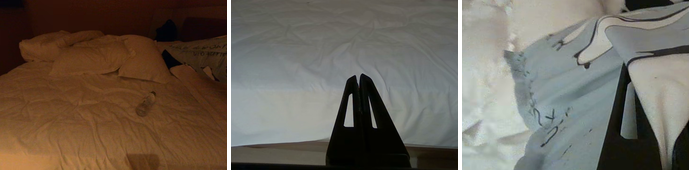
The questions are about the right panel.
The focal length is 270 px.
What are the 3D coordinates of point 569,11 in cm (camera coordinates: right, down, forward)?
(-1.9, -24.5, 92.9)

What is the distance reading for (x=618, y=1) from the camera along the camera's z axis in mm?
1086

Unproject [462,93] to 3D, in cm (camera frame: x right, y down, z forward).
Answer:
(-33.0, 2.4, 91.2)

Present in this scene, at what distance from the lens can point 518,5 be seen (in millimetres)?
1061

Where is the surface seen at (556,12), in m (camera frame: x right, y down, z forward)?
(-0.061, -0.240, 0.934)

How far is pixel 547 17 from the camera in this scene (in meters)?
0.930

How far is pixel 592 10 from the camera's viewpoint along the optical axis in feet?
3.058

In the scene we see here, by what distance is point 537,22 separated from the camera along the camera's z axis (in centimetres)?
92.9

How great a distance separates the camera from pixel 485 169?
784 mm

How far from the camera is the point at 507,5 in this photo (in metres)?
1.120

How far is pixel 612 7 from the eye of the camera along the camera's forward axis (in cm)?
105.3

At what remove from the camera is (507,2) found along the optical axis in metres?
1.140
